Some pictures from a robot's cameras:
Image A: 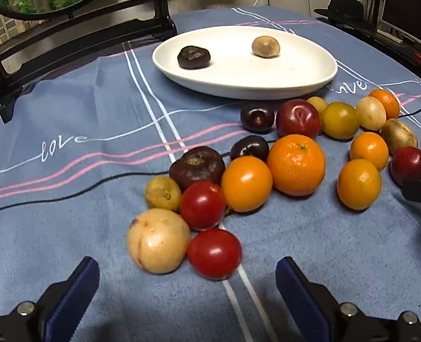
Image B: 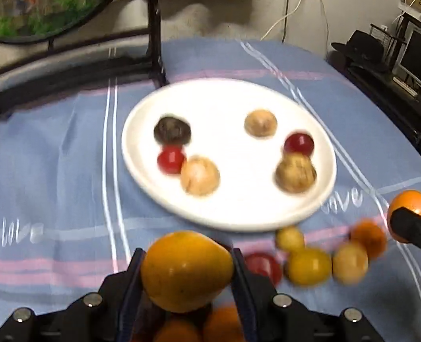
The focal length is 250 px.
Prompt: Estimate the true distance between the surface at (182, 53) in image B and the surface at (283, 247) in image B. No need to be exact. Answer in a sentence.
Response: It's about 44 centimetres.

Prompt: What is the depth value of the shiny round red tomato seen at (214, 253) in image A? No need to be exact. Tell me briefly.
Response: Looks like 13 centimetres.

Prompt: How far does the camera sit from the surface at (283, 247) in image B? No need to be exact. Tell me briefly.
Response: Around 21 centimetres.

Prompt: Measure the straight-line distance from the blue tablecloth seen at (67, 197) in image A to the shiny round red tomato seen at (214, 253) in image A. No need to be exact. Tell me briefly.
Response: roughly 14 centimetres

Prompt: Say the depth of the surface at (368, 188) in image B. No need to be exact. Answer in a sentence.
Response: It's roughly 28 centimetres from the lens.

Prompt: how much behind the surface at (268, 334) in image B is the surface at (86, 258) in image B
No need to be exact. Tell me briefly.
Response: Close to 13 centimetres.

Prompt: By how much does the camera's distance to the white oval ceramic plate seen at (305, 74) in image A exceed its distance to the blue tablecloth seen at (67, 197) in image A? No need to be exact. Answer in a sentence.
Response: Depth difference is 12 centimetres.

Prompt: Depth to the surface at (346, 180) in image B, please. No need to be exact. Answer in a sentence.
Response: The camera is 29 centimetres from the surface at (346, 180) in image B.

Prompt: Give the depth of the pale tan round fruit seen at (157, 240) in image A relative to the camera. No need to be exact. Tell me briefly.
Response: Maybe 13 centimetres.

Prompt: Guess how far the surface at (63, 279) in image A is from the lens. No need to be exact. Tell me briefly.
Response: Somewhere near 13 centimetres.

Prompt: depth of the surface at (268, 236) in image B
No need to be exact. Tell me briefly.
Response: Approximately 23 centimetres.

